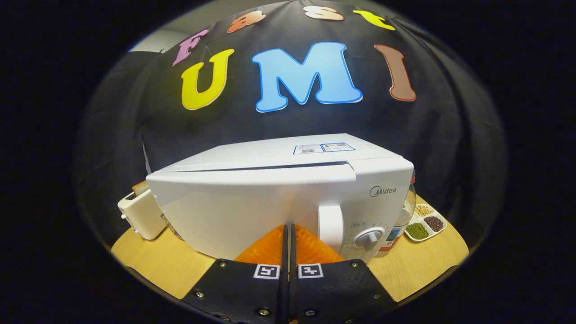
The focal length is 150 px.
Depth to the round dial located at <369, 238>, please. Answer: Approximately 13.6 cm.
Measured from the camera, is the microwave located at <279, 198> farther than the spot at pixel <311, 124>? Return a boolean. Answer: False
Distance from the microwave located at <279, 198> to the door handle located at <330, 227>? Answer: Approximately 5.2 cm.
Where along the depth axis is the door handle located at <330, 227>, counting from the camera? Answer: Approximately 10.8 cm.
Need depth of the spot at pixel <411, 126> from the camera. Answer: Approximately 37.4 cm.
